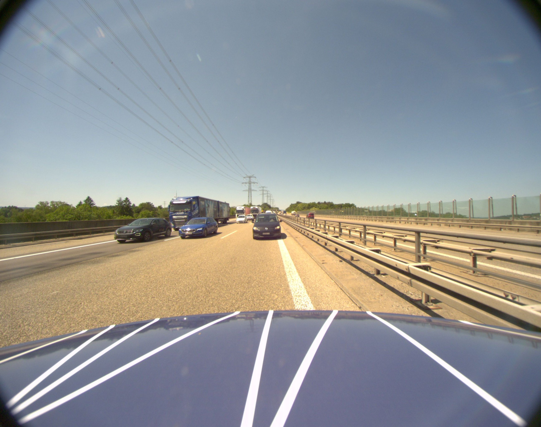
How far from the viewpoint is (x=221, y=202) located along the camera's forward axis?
3241 centimetres

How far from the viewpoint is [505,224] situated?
19.3 metres

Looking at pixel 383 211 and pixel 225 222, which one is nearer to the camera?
pixel 225 222

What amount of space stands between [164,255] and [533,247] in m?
18.6

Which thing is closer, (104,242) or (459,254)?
(459,254)

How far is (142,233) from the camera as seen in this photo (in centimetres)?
1181

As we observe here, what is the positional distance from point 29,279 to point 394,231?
23.7 m

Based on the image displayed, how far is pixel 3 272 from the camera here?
6376mm

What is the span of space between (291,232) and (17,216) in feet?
349

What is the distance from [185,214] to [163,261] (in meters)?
14.3

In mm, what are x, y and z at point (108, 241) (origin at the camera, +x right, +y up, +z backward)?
(-12156, -1907, -14175)

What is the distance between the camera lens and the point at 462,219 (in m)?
23.8

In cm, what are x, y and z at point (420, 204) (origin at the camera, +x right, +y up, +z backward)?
(2390, 172, -3043)

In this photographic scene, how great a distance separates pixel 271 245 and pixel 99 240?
14.3m

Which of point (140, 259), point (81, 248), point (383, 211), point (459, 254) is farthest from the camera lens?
point (383, 211)

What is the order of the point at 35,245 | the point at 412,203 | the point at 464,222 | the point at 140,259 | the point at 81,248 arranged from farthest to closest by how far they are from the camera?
the point at 412,203, the point at 464,222, the point at 35,245, the point at 81,248, the point at 140,259

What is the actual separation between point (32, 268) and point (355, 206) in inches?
2285

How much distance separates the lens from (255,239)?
1177 cm

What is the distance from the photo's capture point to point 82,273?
593 cm

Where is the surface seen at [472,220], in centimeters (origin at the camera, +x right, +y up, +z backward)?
(2377, -53, -2250)

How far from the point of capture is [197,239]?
44.4ft

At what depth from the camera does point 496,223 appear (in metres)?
20.0
